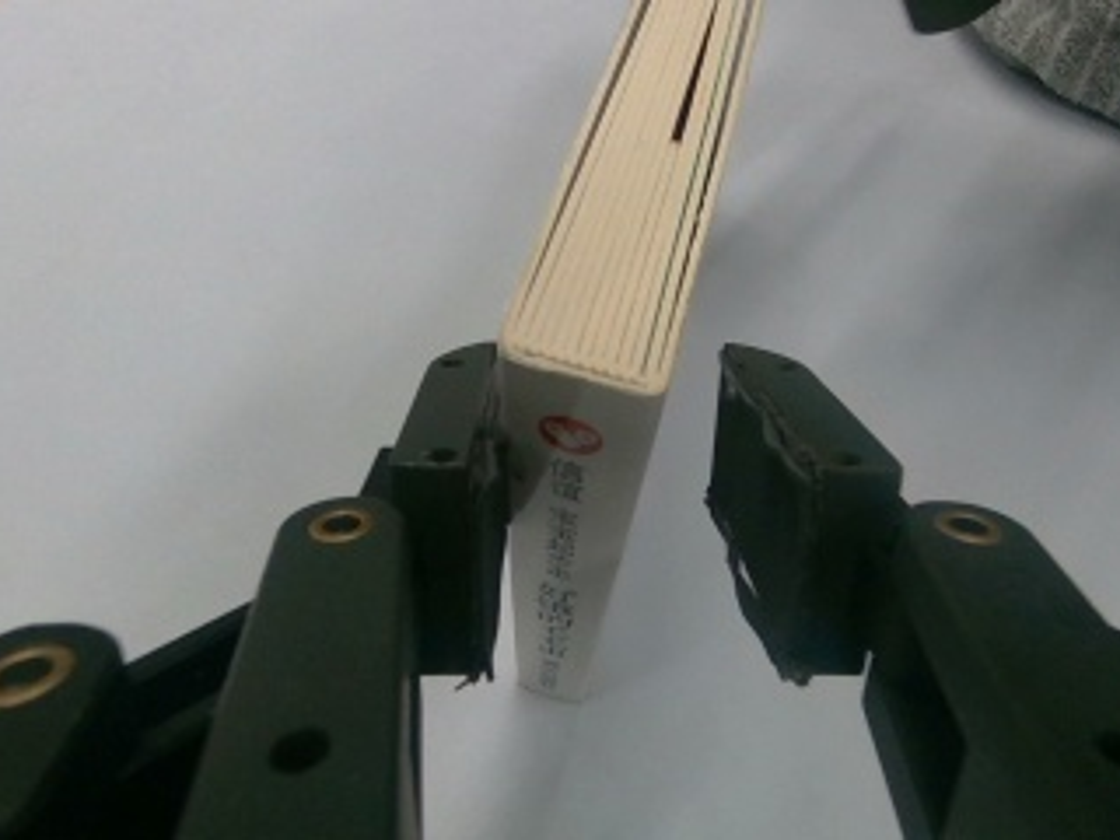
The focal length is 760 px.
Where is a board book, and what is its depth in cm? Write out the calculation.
Position in the image: (645, 211)
Endpoints: (509, 312), (675, 354)
Span in pixels = sqrt((675 - 509)**2 + (354 - 312)**2) = 171 px
Real span ~ 1.9 cm
Depth = focal length * real span / span in pixels = 760 * 1.9 / 171 = 8.4 cm
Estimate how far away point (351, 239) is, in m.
0.249
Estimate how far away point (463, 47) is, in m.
0.307
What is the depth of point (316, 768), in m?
0.052
